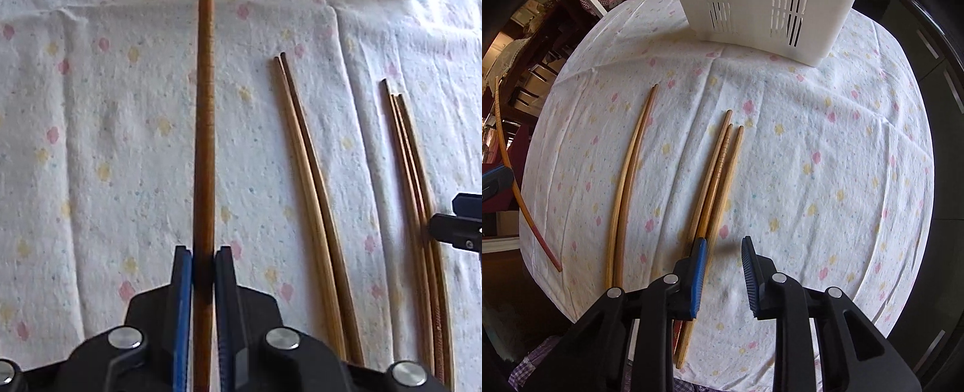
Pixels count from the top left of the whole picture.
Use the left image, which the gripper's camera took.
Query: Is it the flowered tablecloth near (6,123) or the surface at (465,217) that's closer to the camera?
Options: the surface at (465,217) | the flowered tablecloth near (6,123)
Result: the flowered tablecloth near (6,123)
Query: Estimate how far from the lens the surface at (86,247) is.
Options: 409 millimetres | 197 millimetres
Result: 197 millimetres
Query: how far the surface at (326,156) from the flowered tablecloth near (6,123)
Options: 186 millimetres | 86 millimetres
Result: 186 millimetres
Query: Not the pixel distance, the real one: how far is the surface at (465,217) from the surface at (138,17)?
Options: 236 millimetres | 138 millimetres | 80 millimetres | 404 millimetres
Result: 236 millimetres
